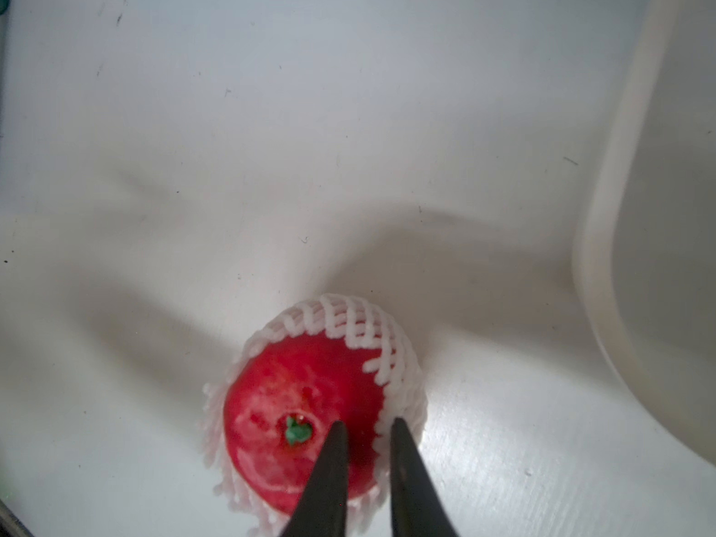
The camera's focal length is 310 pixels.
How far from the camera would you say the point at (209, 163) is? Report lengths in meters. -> I'd say 0.196 m.
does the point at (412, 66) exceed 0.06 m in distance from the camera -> yep
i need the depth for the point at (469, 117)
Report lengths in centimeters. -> The camera is 14.1 cm from the point at (469, 117).
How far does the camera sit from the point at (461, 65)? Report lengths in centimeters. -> The camera is 14.2 cm from the point at (461, 65).
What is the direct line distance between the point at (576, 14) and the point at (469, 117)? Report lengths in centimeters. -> About 5.4 cm.
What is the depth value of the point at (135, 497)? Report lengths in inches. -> Looks like 9.0 in.
